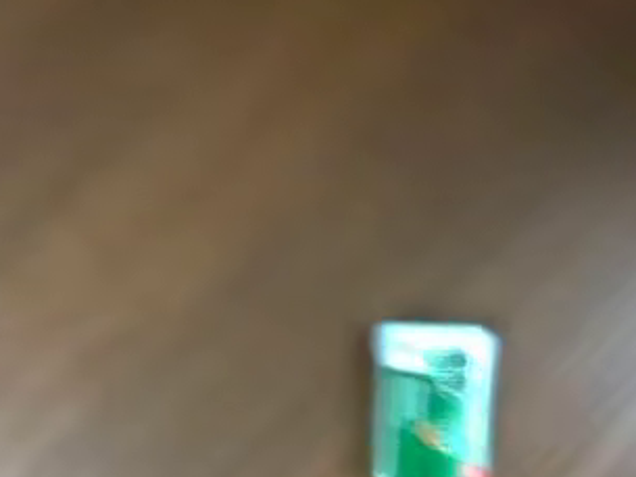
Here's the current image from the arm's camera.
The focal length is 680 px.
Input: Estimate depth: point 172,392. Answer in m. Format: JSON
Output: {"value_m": 0.396}
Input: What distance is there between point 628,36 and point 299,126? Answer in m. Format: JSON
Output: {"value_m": 0.206}
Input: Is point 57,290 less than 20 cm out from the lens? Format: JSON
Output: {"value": false}
